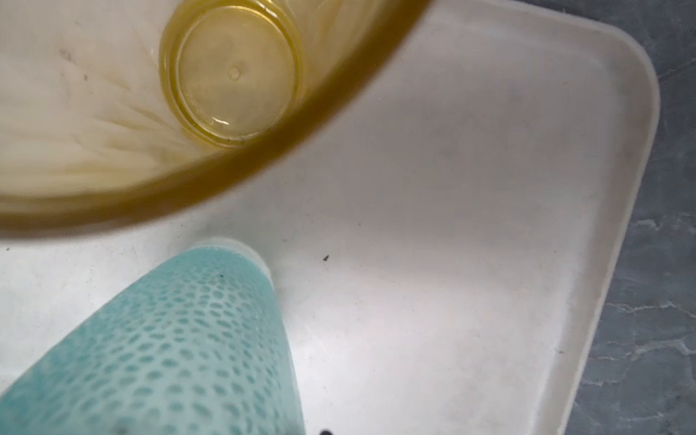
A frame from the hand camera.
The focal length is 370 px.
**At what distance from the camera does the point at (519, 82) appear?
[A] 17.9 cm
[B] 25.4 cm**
[A] 17.9 cm

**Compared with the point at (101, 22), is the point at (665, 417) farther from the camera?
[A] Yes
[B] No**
[A] Yes

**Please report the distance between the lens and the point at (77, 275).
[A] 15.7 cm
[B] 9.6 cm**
[A] 15.7 cm

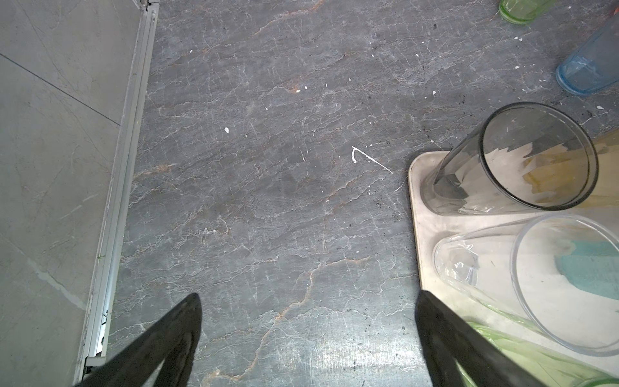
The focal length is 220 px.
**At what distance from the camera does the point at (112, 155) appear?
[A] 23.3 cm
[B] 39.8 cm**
[B] 39.8 cm

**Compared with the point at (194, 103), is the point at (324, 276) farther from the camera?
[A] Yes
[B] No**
[B] No

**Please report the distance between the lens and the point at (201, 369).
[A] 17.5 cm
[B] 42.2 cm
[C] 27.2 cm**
[C] 27.2 cm

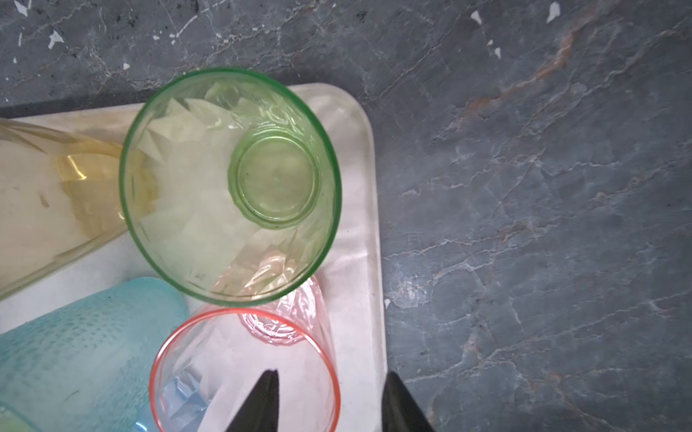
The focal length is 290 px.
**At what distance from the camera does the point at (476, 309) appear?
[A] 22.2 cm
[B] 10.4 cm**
[A] 22.2 cm

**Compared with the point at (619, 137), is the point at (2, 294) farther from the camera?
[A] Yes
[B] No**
[B] No

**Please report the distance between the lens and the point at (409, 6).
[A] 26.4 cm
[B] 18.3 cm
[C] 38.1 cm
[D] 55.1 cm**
[B] 18.3 cm

